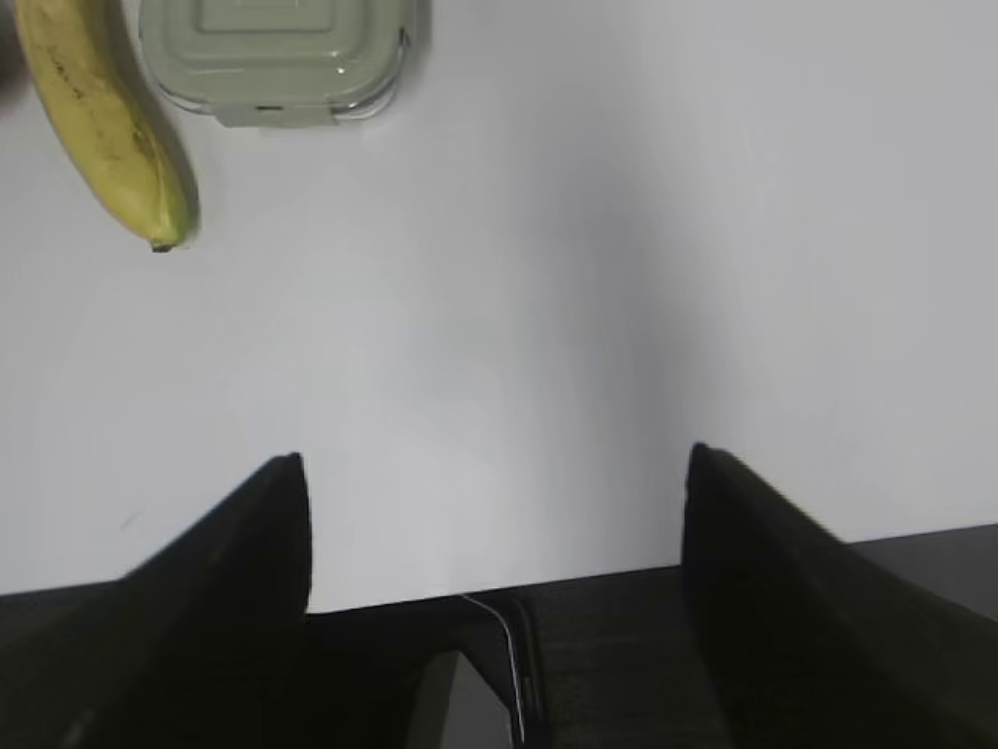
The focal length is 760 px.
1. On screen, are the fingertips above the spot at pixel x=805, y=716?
Yes.
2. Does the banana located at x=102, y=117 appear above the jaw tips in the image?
Yes.
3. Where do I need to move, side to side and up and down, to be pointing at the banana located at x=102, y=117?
Left: 6.2 inches / up: 1.1 inches.
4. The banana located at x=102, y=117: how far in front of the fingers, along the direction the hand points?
Approx. 9.3 inches.
